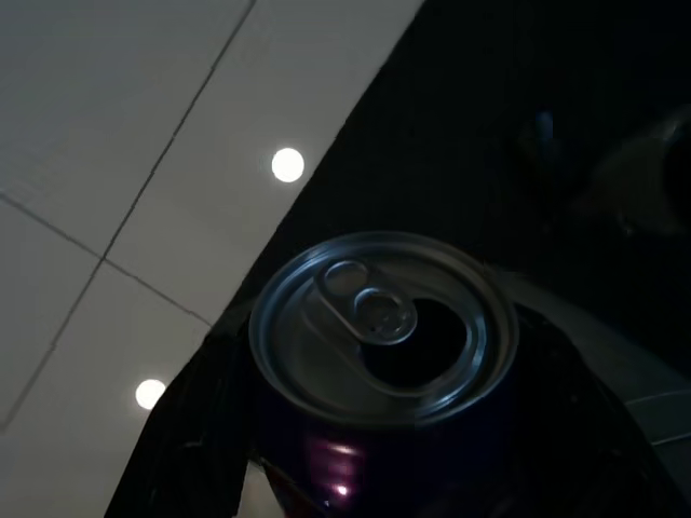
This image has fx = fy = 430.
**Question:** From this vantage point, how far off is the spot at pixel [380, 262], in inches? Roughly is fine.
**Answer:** approx. 4 inches

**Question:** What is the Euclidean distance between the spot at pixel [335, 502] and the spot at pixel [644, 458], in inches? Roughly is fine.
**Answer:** approx. 2 inches

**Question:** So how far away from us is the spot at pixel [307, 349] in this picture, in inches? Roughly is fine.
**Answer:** approx. 3 inches

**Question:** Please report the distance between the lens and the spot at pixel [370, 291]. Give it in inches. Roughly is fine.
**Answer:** approx. 3 inches

